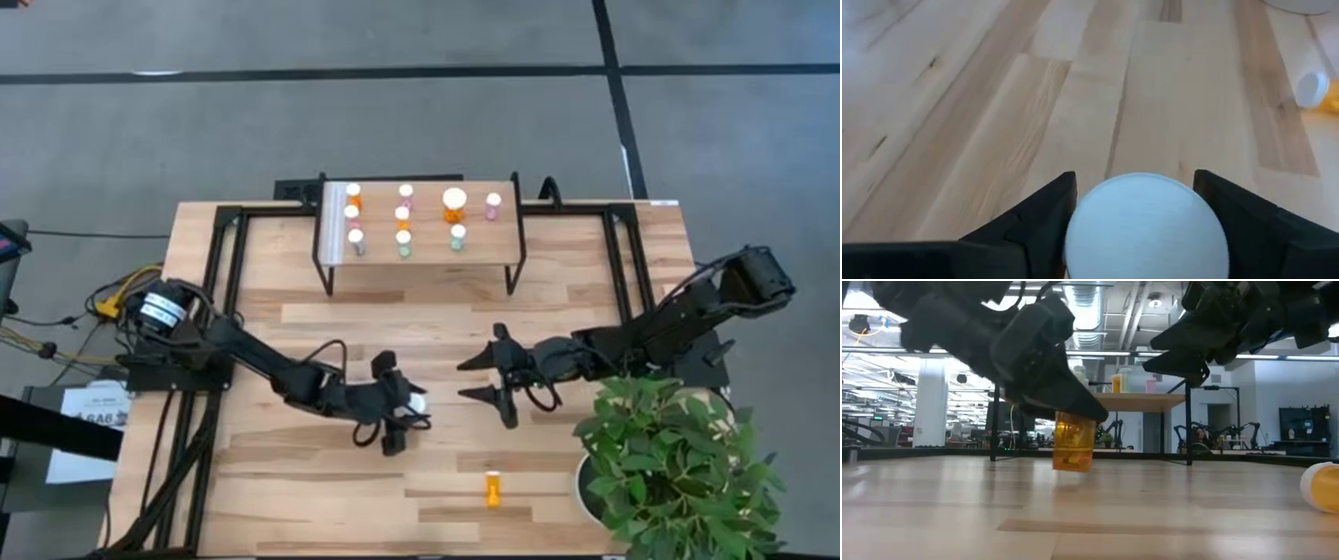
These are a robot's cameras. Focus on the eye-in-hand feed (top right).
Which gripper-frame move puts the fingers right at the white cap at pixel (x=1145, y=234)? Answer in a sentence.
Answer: That's 0.1 cm right, 0.2 cm down and 2.6 cm back.
